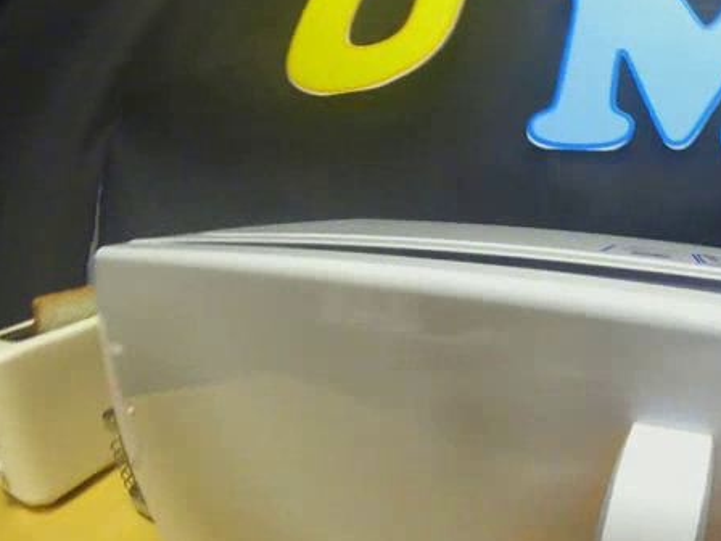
Operator: Let me know the depth of the microwave at (483,438).
Robot: approx. 12.0 cm
Operator: Let me know the depth of the surface at (465,477).
Robot: approx. 12.5 cm
Operator: Let me know the depth of the surface at (387,205).
Robot: approx. 63.0 cm
Operator: Let me know the depth of the surface at (533,139).
Robot: approx. 52.7 cm
Operator: Let me know the depth of the surface at (288,216).
Robot: approx. 71.4 cm
Operator: Let me know the depth of the surface at (613,34).
Robot: approx. 47.7 cm
Operator: So how far is the microwave at (483,438) from the surface at (613,34)?
Robot: approx. 53.9 cm
